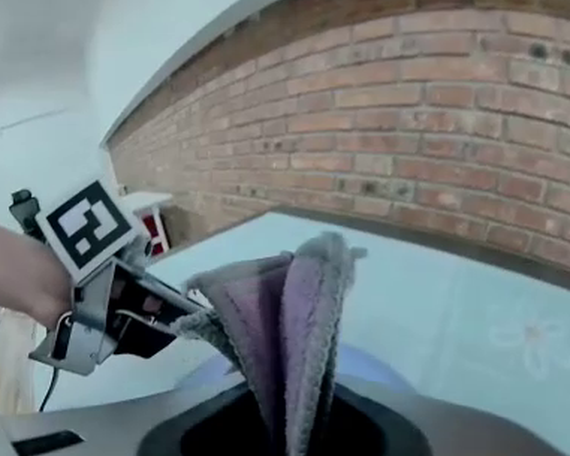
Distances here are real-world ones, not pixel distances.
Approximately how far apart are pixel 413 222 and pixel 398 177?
0.124m

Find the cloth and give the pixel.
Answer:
(293,311)

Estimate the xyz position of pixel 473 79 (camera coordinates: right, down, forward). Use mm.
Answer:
(391, -329, 356)

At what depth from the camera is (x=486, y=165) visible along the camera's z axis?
0.392 metres

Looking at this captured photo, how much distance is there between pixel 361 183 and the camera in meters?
0.624

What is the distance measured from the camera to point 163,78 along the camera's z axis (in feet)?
3.556

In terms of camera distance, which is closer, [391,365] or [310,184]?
[391,365]

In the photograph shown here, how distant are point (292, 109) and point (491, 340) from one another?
0.759 meters

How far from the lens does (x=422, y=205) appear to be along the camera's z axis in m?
0.520

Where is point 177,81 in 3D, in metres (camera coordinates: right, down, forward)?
(-0.592, -0.823, 1.103)

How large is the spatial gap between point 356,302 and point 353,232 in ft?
0.853

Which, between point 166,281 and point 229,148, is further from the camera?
point 229,148

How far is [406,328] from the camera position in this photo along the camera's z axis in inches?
10.14

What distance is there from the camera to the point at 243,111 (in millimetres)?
851

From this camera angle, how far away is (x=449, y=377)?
0.180 meters

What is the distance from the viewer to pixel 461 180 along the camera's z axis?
1.444 ft

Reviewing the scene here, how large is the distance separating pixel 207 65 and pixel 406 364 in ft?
4.030

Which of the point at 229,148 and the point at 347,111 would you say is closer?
the point at 347,111
